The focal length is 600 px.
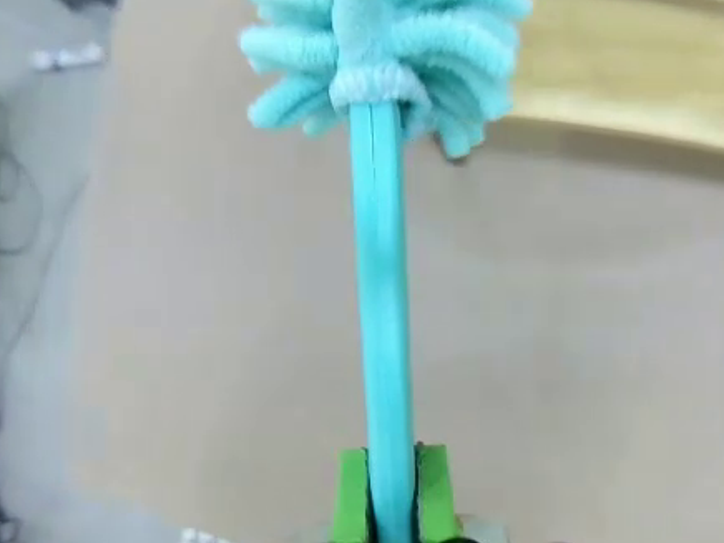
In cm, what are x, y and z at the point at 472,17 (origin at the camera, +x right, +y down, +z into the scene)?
(2.7, -6.2, 13.7)

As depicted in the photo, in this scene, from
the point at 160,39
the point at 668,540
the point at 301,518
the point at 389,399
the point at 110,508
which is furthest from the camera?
the point at 110,508

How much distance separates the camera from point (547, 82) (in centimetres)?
34.4

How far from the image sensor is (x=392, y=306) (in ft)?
0.426

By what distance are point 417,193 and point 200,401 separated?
0.294 m

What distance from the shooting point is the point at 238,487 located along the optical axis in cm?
56.6

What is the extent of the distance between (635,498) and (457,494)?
6.30 inches

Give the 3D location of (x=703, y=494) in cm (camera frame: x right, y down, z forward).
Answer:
(30.1, 19.0, 44.6)

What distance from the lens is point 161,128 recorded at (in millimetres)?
599

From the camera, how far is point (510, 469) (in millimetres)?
495

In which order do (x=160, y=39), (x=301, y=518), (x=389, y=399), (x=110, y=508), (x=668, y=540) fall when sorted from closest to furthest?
1. (x=389, y=399)
2. (x=668, y=540)
3. (x=301, y=518)
4. (x=160, y=39)
5. (x=110, y=508)

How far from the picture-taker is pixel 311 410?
54.7 cm

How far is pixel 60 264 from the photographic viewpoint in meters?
1.686

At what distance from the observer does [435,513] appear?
4.54 inches

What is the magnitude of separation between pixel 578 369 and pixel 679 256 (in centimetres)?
13.1

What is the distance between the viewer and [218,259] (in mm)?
577

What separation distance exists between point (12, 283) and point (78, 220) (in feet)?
1.137

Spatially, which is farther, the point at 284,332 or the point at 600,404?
the point at 284,332

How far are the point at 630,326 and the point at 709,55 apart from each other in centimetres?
24.0

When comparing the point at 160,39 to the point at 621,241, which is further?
the point at 160,39

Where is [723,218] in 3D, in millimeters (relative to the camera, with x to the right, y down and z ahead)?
(309, -50, 454)

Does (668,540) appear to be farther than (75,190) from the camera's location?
No

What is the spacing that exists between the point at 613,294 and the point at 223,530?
44.2 cm
